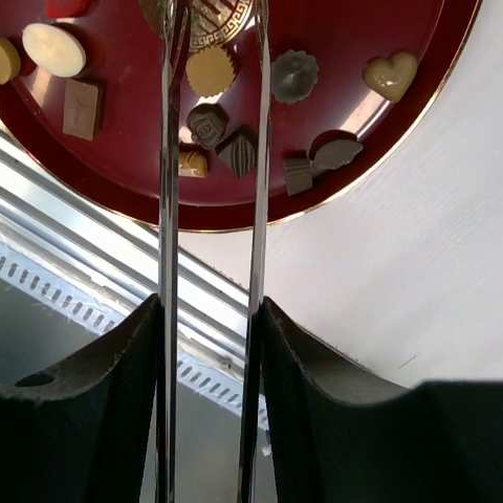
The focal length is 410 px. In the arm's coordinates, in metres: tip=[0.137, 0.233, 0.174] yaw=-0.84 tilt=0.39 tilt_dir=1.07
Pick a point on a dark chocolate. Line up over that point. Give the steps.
Dark chocolate: pixel (208, 119)
Spot straight below the gripper: (243, 174)
Offset right in the picture ~ -0.025 m
Offset up in the picture ~ 0.035 m
Picture right, in the arm's axes = (cos(yaw), sin(yaw)) = (cos(-0.84), sin(-0.84)) = (0.667, -0.745)
Picture up, in the arm's axes = (-sin(yaw), cos(yaw)) = (0.745, 0.667)
Move = offset right * picture right + offset up * picture up = -0.025 * (0.667, -0.745) + 0.035 * (0.745, 0.667) = (0.009, 0.042) m
Goal = tip + move = (0.137, 0.233) + (0.009, 0.042) = (0.146, 0.275) m
Distance to move = sqrt(0.009**2 + 0.042**2) = 0.043 m
Already lined up (within 0.02 m)? 0.043 >= 0.02, so no
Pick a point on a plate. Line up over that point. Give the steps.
Plate: pixel (114, 168)
Spot straight below the gripper: (243, 174)
Offset right in the picture ~ -0.095 m
Offset up in the picture ~ -0.005 m
Picture right, in the arm's axes = (cos(yaw), sin(yaw)) = (cos(-0.84), sin(-0.84)) = (0.667, -0.745)
Picture up, in the arm's axes = (-sin(yaw), cos(yaw)) = (0.745, 0.667)
Move = offset right * picture right + offset up * picture up = -0.095 * (0.667, -0.745) + (-0.005) * (0.745, 0.667) = (-0.067, 0.067) m
Goal = tip + move = (0.137, 0.233) + (-0.067, 0.067) = (0.070, 0.300) m
Distance to move = sqrt((-0.067)**2 + 0.067**2) = 0.095 m
Already lined up (within 0.02 m)? 0.095 >= 0.02, so no
